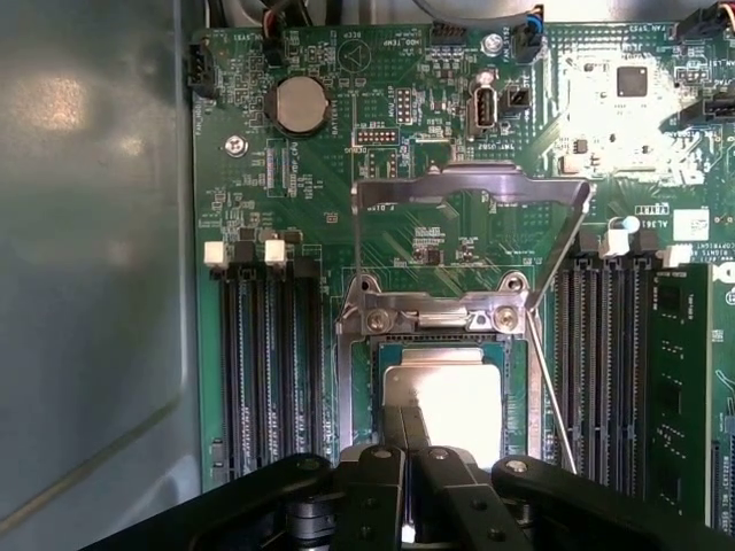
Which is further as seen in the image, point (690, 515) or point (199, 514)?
point (690, 515)

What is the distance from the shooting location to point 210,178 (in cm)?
16.8

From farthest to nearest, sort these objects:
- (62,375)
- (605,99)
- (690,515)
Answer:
(605,99) → (690,515) → (62,375)

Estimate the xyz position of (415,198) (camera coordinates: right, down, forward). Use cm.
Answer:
(1.2, -2.1, 11.6)

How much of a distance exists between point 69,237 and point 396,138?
11.1 cm

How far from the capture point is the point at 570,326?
16.6cm

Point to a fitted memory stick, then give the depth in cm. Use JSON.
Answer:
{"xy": [679, 379], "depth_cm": 14.9}

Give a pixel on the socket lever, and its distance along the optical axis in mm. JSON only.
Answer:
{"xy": [551, 389], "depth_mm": 165}

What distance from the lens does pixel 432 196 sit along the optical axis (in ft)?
0.374

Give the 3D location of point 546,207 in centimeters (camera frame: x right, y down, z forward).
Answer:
(6.6, -2.7, 16.7)

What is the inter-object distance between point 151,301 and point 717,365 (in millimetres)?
205

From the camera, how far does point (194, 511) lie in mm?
79

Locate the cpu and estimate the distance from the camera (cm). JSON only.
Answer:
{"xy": [451, 396], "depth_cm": 16.1}

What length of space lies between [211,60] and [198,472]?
0.511 ft

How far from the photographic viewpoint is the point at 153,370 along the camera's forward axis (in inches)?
5.60

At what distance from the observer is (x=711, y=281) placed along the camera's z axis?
0.444 feet

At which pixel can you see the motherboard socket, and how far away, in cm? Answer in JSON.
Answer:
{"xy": [377, 396], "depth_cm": 16.7}

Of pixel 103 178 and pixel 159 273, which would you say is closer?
pixel 103 178

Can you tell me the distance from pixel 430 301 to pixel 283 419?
7.1 cm

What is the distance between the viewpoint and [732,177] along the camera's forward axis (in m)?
0.167

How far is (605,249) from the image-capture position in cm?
15.1
